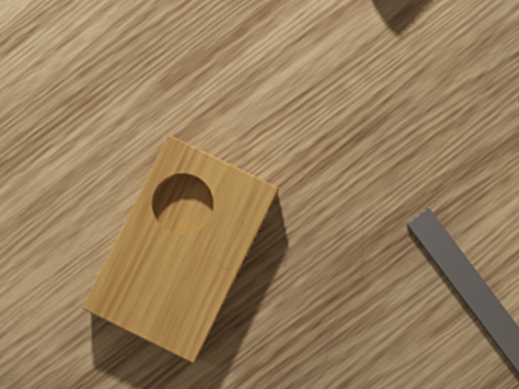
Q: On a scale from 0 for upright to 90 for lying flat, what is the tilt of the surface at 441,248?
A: Roughly 90 degrees
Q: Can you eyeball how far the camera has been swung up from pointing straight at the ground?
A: Roughly 5 degrees
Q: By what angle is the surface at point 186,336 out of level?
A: Roughly 0 degrees
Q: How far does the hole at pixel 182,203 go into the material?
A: Roughly 0.7 cm
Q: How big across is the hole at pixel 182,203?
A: Roughly 2.4 cm
